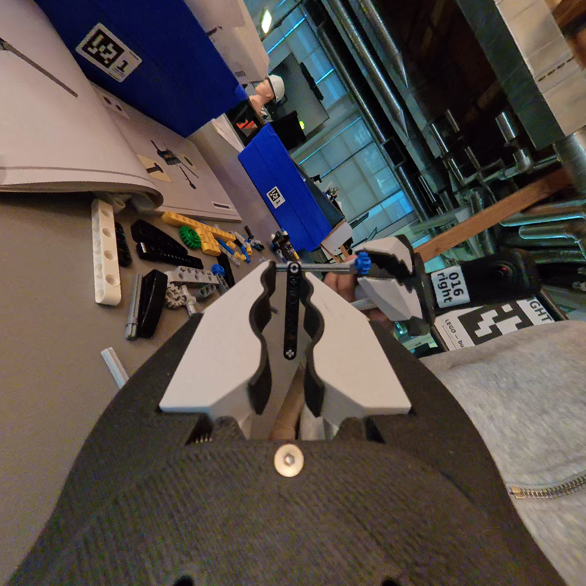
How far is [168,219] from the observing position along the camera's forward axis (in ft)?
0.658

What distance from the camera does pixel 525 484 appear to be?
0.170m

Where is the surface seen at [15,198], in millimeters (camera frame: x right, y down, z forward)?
(-127, -43, 112)

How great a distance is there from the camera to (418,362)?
7.6cm

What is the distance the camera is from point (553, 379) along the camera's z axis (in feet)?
0.742

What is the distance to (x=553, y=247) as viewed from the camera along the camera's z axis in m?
2.829

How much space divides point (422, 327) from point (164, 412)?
7.99 inches

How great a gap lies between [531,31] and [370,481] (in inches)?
126.93

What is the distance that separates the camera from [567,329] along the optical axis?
0.902 ft

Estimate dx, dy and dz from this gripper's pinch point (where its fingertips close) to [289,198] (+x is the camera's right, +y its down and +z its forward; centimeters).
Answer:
(-0.8, -20.4, 41.6)

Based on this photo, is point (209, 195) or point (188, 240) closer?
point (188, 240)

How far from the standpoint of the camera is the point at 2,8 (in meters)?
0.126

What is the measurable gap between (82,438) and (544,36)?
328.7cm

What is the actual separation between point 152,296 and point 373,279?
5.06 inches

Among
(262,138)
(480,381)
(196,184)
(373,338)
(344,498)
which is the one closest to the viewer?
(344,498)

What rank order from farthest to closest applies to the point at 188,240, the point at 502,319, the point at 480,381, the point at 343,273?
the point at 502,319 > the point at 480,381 > the point at 188,240 > the point at 343,273

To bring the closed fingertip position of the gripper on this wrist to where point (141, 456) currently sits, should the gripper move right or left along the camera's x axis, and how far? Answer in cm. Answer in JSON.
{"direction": "left", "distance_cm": 3.3}

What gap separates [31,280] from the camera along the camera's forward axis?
0.102 meters

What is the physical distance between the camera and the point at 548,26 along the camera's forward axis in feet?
5.988

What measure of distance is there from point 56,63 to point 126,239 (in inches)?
4.01

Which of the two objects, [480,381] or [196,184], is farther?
[196,184]

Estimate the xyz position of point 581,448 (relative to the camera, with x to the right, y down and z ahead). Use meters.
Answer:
(0.202, 0.109, 0.173)

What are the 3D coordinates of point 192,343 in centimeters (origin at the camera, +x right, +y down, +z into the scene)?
(-3.4, 1.7, 8.3)

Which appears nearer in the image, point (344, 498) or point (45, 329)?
point (344, 498)

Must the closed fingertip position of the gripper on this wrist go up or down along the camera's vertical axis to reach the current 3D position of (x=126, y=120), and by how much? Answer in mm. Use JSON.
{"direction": "up", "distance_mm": 141}

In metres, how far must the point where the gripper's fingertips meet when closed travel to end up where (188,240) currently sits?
0.110

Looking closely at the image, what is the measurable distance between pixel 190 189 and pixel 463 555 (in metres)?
0.306
